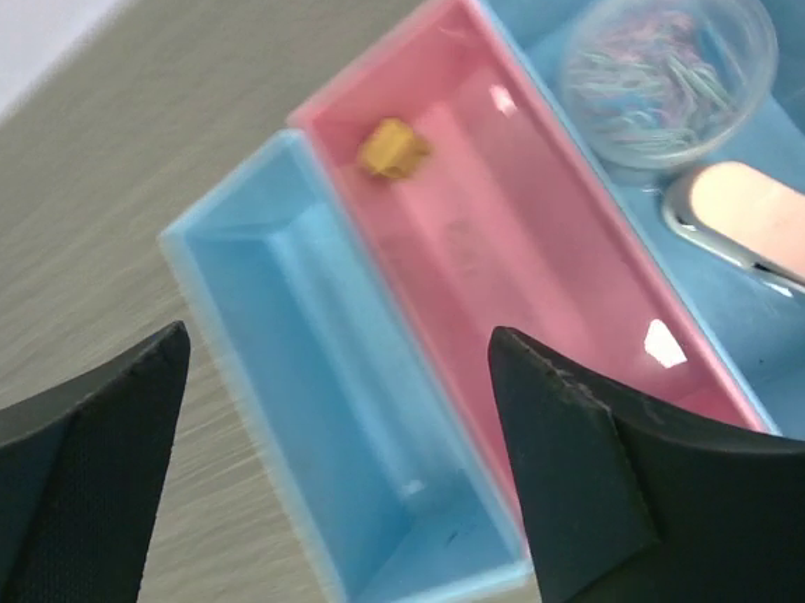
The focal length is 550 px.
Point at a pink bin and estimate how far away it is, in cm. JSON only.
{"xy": [504, 232], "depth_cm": 23.7}
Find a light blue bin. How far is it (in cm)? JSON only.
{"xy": [402, 518], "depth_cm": 25.0}
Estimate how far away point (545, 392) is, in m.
0.11
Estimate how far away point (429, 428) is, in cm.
25.2
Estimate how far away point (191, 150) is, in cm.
31.2
